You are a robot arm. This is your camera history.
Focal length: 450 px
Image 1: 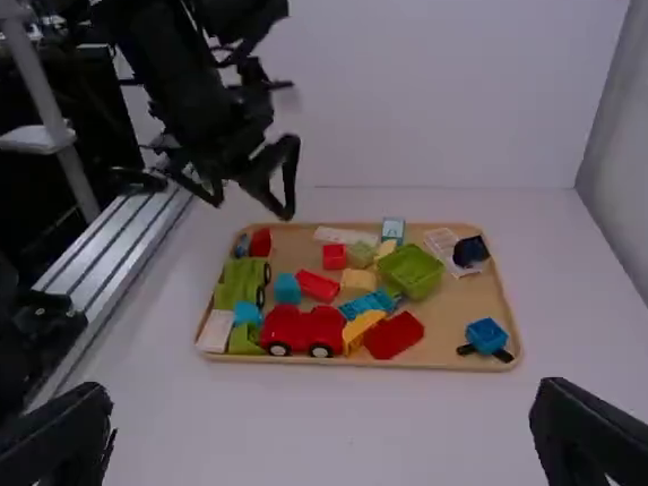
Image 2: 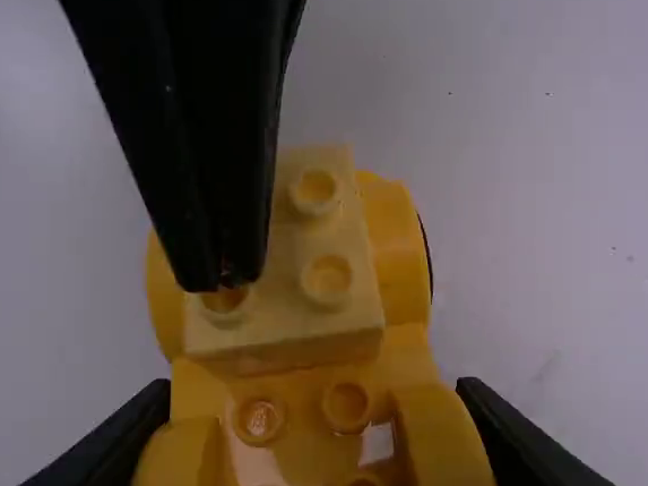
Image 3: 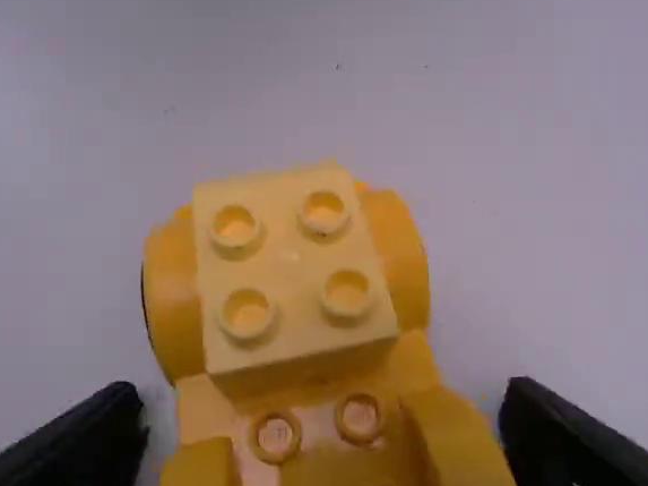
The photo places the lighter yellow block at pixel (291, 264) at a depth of 75 millimeters.
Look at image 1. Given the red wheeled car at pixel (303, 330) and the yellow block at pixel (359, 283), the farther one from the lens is the yellow block.
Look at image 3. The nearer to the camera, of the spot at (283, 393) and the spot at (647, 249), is the spot at (283, 393).
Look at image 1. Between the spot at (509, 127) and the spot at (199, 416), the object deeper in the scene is the spot at (509, 127).
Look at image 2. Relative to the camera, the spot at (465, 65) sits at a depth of 158 millimeters.
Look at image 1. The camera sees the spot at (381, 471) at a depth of 404 millimeters.
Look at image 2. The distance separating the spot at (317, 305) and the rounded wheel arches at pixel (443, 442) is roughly 28 millimeters.
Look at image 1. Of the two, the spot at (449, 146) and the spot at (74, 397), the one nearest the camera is the spot at (74, 397).
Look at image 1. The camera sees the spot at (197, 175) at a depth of 439 millimeters.
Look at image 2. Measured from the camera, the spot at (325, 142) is 142 millimeters away.
